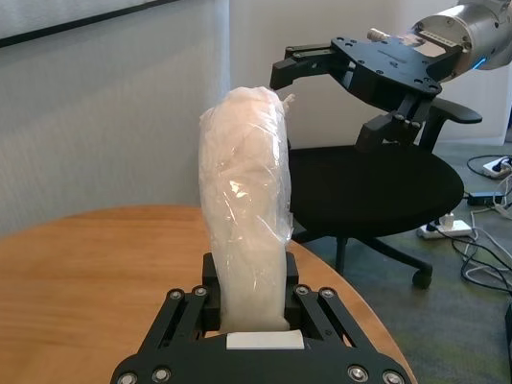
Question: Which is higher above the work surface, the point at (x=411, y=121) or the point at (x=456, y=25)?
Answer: the point at (x=456, y=25)

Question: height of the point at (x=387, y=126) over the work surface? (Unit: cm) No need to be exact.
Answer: 22 cm

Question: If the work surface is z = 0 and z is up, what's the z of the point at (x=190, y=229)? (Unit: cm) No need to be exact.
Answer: 0 cm

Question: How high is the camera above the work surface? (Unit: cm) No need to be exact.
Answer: 32 cm

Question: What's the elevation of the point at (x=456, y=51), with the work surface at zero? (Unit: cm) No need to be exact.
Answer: 23 cm

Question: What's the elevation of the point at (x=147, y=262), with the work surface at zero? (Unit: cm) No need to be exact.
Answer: 0 cm

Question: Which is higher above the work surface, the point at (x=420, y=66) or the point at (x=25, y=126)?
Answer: the point at (x=420, y=66)

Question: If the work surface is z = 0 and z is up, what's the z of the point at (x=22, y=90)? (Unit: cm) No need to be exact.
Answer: 17 cm

